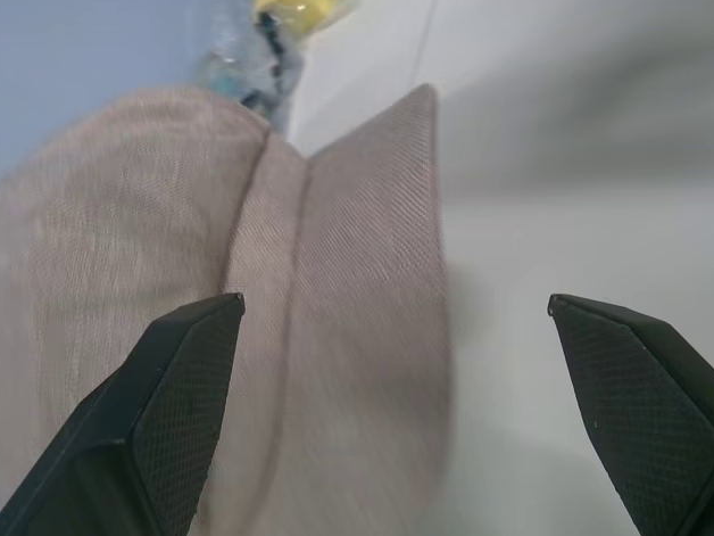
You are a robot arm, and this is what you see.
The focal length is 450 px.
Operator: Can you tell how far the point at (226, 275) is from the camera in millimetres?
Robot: 154
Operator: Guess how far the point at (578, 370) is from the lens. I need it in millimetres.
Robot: 94
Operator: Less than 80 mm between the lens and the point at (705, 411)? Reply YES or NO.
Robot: YES
